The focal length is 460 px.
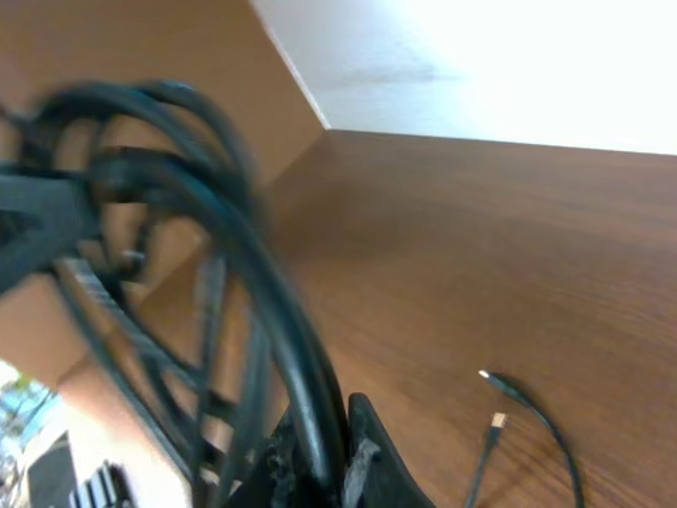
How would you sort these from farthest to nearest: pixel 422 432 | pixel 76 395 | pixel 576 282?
1. pixel 76 395
2. pixel 576 282
3. pixel 422 432

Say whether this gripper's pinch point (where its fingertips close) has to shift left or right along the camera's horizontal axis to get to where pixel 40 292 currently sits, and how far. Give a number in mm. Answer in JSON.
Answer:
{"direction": "left", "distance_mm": 560}

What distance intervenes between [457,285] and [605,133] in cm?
28.3

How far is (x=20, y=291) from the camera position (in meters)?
0.835

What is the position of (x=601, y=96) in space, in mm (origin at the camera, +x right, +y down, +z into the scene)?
(325, -194, 560)

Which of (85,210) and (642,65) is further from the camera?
(642,65)

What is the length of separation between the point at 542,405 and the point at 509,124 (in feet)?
1.462

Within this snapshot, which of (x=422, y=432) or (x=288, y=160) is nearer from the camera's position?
(x=422, y=432)

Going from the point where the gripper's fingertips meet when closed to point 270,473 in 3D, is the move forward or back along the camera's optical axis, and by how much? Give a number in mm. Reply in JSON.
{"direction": "back", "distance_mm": 32}

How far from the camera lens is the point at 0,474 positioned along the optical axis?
228.8 cm

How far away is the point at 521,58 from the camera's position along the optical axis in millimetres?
603

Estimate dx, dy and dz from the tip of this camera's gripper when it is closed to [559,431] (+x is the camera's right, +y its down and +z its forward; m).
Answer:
(0.192, 0.119, 0.301)

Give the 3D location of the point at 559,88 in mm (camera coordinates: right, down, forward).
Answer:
(289, -217, 595)

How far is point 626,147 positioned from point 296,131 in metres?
0.699

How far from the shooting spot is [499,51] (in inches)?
24.34

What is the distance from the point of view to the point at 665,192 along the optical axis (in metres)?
0.515

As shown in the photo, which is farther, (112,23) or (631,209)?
(112,23)

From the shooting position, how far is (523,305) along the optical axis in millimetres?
504

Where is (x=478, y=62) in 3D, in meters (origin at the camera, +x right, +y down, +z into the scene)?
(0.202, -0.276, 0.657)

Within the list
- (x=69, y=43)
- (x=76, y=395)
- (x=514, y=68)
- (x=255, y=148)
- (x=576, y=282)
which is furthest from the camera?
(x=255, y=148)

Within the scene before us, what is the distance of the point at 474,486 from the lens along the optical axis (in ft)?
1.308

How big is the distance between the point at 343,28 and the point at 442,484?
0.735 m

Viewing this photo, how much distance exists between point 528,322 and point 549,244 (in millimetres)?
114

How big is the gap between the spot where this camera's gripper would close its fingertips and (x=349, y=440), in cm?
1.9

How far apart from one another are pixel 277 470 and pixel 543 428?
40.9 cm

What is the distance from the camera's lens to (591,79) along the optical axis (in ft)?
1.818

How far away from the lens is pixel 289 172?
3.473 ft
